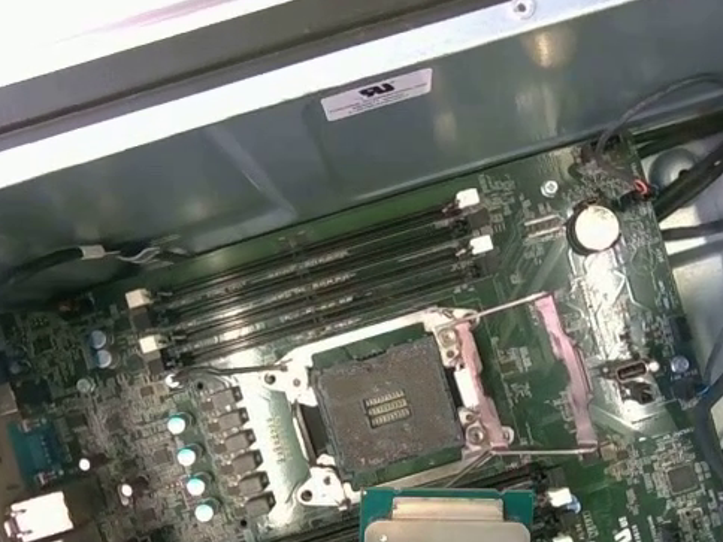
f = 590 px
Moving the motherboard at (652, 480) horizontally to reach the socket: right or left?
left
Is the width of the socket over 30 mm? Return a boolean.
true
